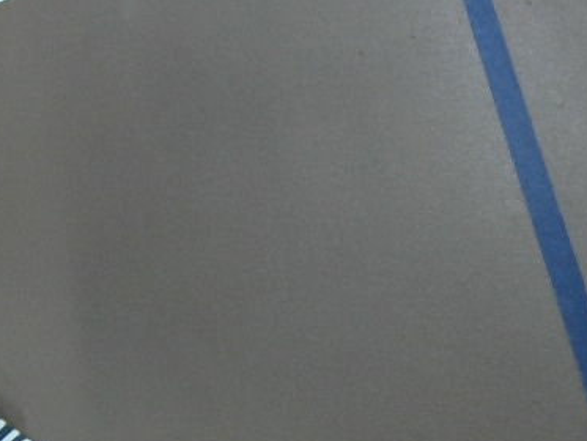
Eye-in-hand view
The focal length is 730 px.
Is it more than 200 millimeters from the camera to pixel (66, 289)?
yes
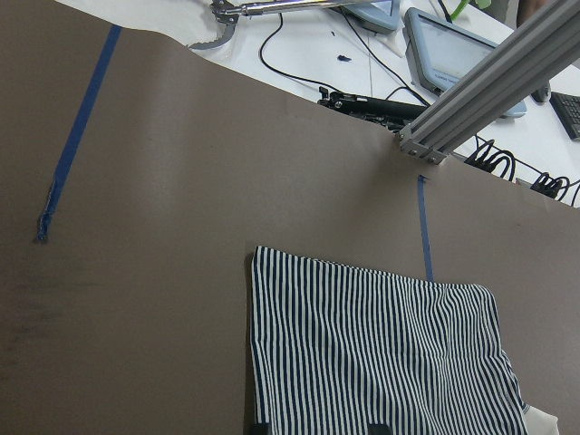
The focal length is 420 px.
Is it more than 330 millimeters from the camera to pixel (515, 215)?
yes
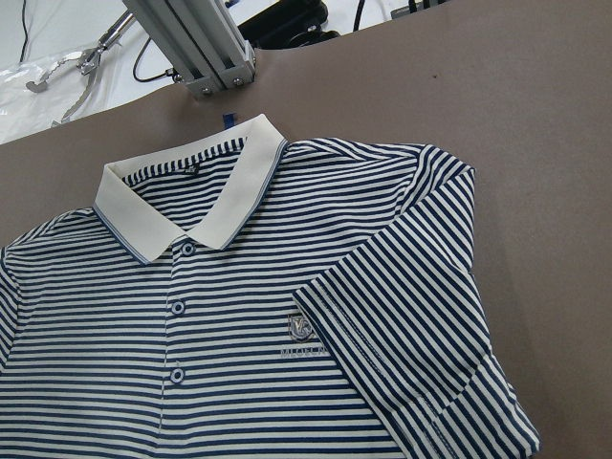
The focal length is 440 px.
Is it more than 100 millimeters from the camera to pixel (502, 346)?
yes
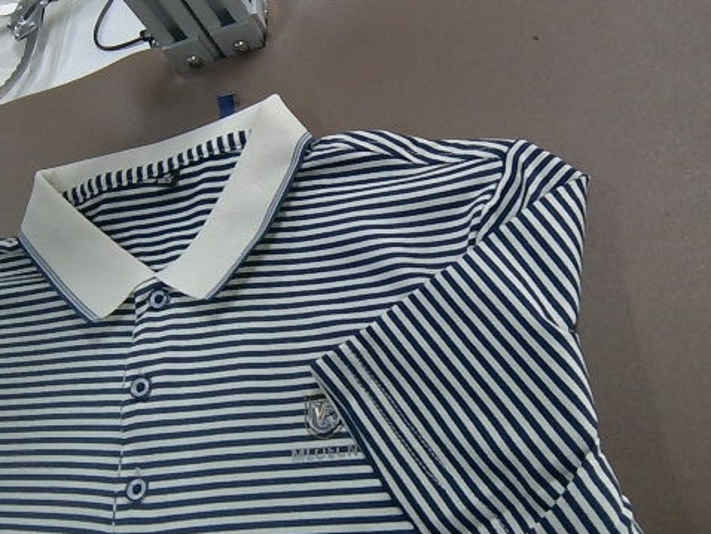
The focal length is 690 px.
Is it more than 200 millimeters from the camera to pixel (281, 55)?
yes
